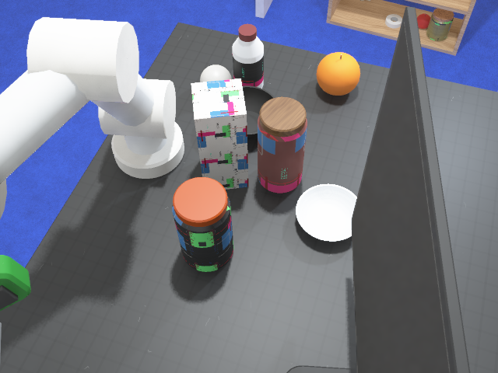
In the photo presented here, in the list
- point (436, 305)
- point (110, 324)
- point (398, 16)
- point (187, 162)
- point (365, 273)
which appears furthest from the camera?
point (398, 16)

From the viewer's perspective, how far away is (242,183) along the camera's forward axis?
35.38 inches

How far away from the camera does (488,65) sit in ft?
7.68

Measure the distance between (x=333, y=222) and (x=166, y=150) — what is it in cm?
28.8

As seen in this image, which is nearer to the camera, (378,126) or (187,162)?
(378,126)

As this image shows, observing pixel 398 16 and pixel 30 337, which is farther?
pixel 398 16

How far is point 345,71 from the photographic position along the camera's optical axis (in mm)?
966

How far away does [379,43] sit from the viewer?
95.62 inches

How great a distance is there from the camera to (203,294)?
80.7cm

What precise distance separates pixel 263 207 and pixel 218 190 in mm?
166

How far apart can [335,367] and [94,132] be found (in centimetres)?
165.6

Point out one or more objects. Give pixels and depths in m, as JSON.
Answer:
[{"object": "jar", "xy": [204, 223], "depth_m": 0.715}, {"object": "box", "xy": [222, 131], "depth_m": 0.791}]

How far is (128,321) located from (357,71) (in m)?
0.56

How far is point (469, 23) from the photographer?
249.1 centimetres

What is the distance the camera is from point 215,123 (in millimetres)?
776

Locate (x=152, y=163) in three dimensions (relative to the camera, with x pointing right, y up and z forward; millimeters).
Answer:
(-152, 36, 897)

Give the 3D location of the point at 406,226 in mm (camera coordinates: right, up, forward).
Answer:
(118, -30, 427)

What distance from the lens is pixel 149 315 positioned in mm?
789
